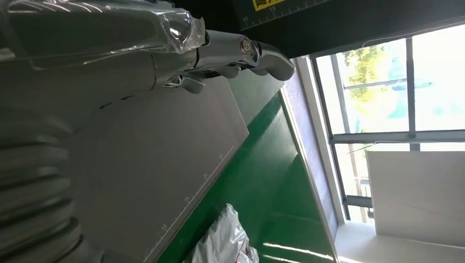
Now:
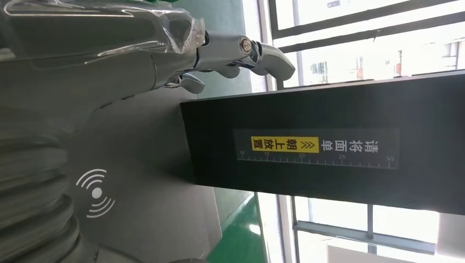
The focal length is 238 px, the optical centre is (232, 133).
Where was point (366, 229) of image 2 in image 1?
[407, 129]
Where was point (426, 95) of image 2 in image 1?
out of view
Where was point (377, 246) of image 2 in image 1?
[420, 143]
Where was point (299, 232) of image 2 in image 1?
[336, 144]
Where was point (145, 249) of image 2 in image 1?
[168, 140]
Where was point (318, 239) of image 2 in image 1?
[357, 148]
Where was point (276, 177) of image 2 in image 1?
[289, 35]
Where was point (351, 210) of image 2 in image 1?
[390, 113]
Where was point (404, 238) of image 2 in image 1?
[452, 130]
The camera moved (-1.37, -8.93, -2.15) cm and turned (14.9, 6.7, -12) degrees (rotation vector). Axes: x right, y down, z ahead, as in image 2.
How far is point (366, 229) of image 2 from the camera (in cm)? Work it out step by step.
In image 1: (407, 129)
Lens distortion: small
Corrected for the turn = (407, 129) rotated by (-14.9, -6.7, 12) degrees = (365, 223)
Disparity in y = 223 − 229 = -6 px, too small to triangulate
Depth ≈ 284.7 cm
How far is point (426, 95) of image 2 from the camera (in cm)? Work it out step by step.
In image 1: out of view, so can't triangulate
Depth ≈ 23.3 cm
